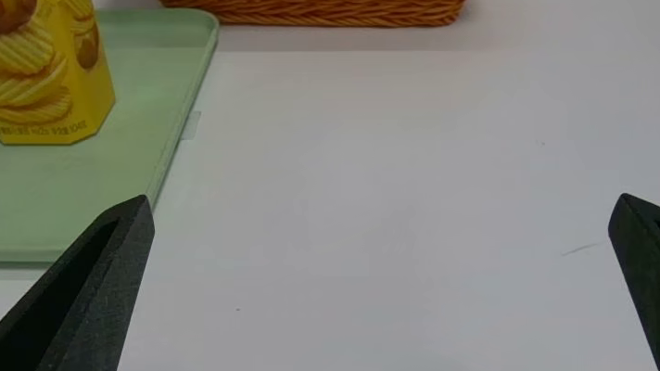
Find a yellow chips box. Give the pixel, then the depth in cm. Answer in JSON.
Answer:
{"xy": [12, 24], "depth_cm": 29.7}

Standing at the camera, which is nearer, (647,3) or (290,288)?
(290,288)

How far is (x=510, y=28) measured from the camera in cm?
47.3

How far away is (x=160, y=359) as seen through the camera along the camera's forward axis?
0.737 feet

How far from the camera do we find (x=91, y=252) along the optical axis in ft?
0.325

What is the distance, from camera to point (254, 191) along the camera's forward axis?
30.9 centimetres

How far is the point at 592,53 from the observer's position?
43.6 cm

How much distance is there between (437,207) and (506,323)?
7.7 cm

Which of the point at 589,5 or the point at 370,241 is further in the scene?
the point at 589,5

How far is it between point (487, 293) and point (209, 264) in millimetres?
121

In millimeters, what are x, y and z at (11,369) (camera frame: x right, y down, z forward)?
(-43, 25, 79)

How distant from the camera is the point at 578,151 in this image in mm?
337

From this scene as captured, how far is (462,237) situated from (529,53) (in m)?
0.212

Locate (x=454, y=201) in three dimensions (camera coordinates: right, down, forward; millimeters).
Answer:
(62, 9, 302)

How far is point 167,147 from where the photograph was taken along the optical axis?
326 mm

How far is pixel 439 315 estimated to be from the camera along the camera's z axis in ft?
0.794

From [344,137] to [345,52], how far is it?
112mm

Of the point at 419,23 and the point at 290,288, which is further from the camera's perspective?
the point at 419,23
